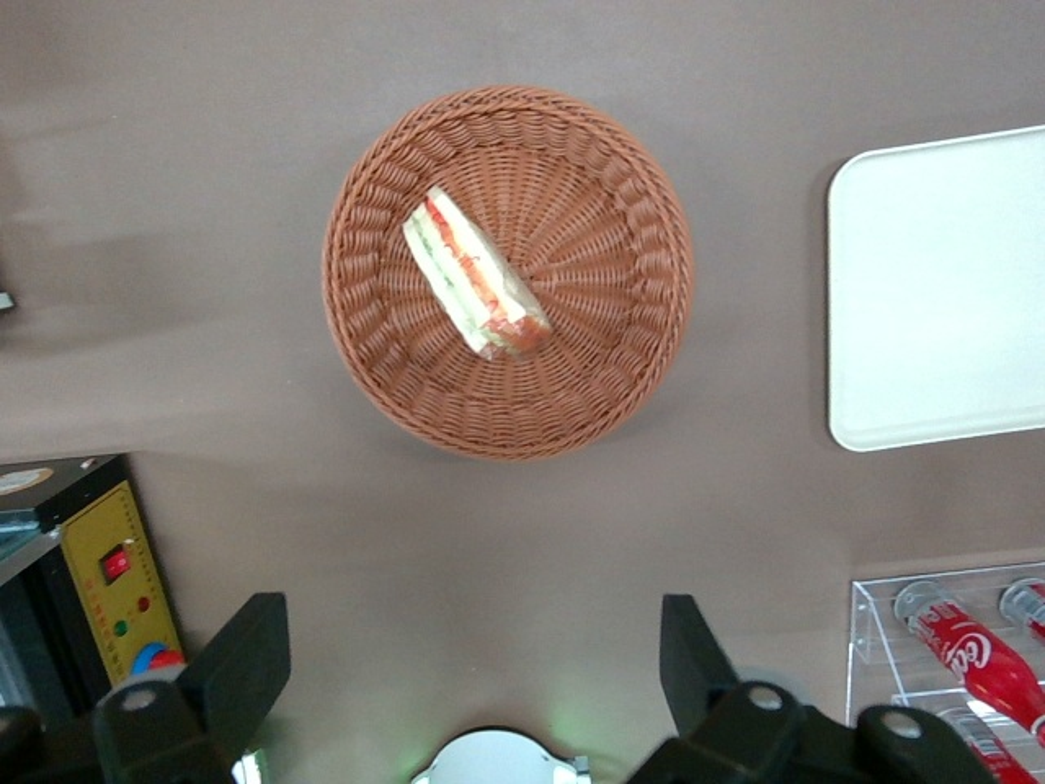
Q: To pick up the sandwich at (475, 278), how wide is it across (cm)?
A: 5.6 cm
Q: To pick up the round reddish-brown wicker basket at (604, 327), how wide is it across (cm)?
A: 29.0 cm
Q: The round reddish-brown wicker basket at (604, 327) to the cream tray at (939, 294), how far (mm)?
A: 299 mm
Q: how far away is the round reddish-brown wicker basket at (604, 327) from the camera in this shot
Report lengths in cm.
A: 55.2 cm
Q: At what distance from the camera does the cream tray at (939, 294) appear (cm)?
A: 55.6 cm
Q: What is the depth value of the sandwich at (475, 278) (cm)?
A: 45.2 cm
